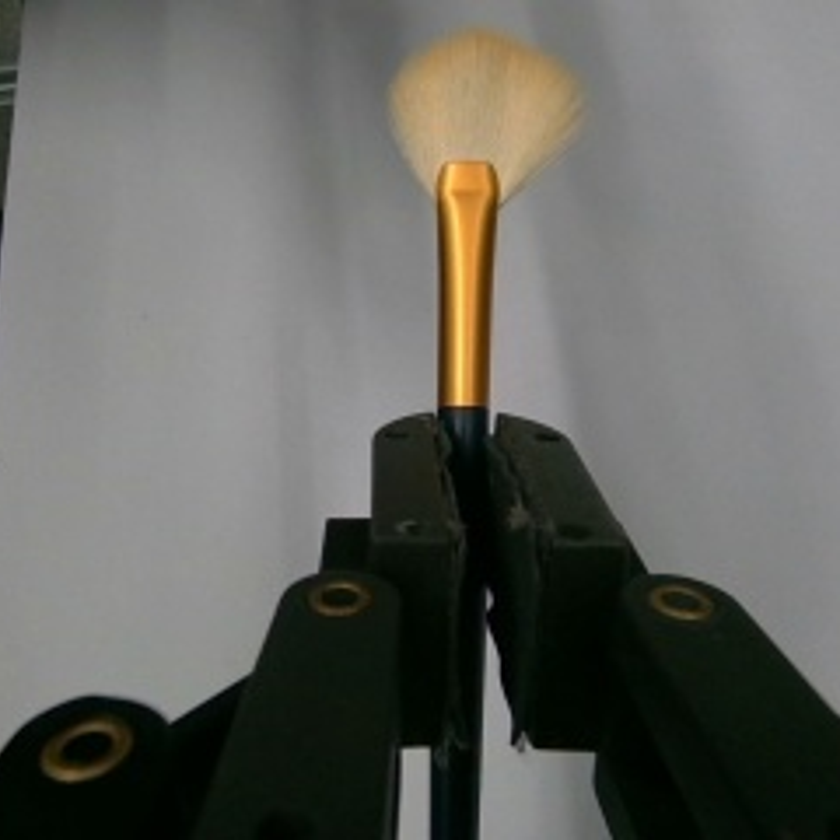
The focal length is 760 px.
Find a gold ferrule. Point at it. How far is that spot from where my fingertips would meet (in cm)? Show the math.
Where the fingertips would meet: pixel (447, 464), depth ≈ 11.2 cm
Gold ferrule: pixel (463, 292), depth ≈ 8.8 cm
Forward = object depth - fingertip depth = 8.8 - 11.2 = -2.4 cm
Right of the fingertips ≈ 0.0 cm
Down from the fingertips ≈ -2.1 cm
Distance = sqrt(forward^2 + right^2 + down^2) = sqrt((-2.4)^2 + 0.0^2 + (-2.1)^2) = 3.2 cm
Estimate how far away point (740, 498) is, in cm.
18.8
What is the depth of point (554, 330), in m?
0.210
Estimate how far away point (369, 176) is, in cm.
23.7
